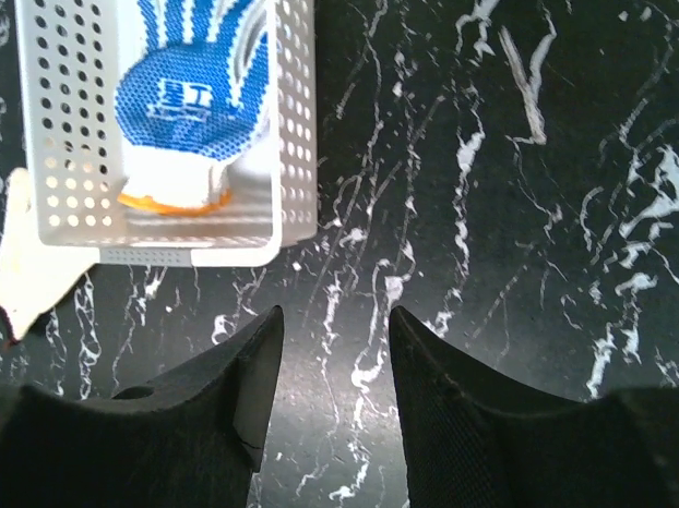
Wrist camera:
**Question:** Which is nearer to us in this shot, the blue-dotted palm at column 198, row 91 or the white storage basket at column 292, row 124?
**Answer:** white storage basket

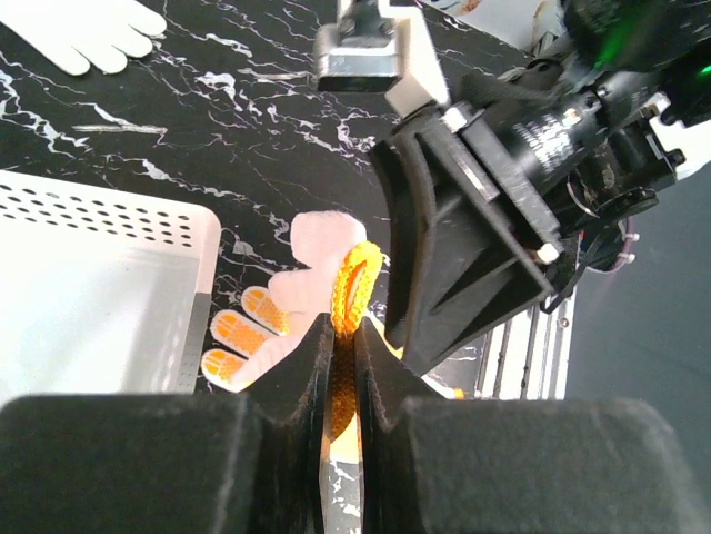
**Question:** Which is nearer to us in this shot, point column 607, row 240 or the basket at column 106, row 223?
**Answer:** basket at column 106, row 223

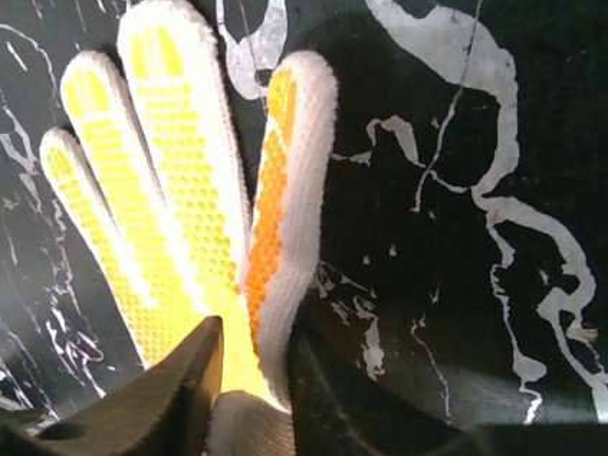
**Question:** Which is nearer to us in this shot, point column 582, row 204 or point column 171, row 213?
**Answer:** point column 582, row 204

